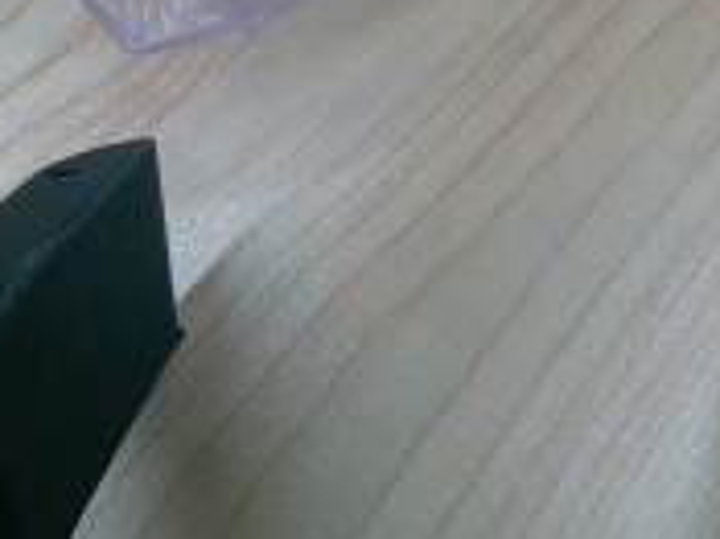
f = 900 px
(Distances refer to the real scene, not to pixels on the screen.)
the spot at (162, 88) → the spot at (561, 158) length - 2.1 in
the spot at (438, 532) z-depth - 3.7 in
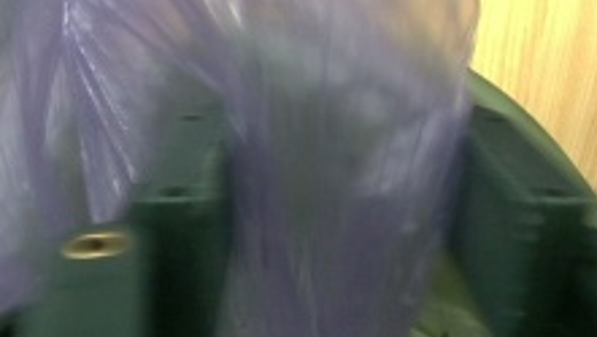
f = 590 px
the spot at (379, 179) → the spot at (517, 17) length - 15.0 in
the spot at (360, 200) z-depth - 3.9 in
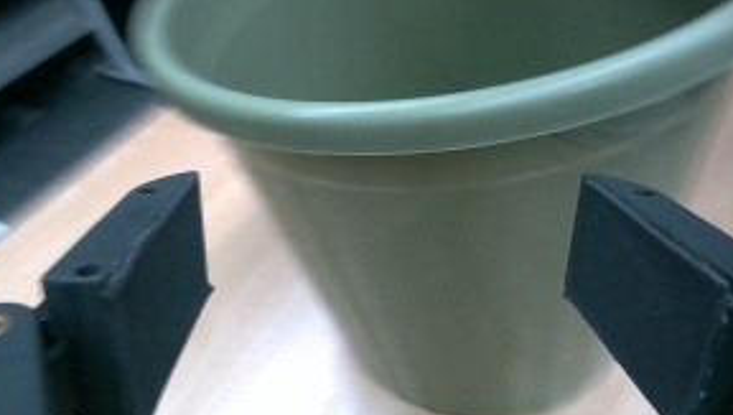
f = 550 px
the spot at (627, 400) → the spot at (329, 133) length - 8.3 in
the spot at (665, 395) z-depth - 3.2 in
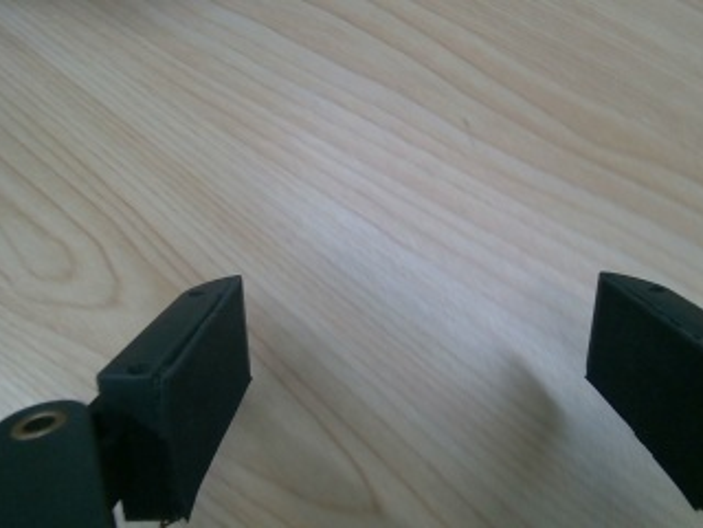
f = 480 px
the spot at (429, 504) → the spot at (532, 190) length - 3.5 in
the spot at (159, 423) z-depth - 2.5 in
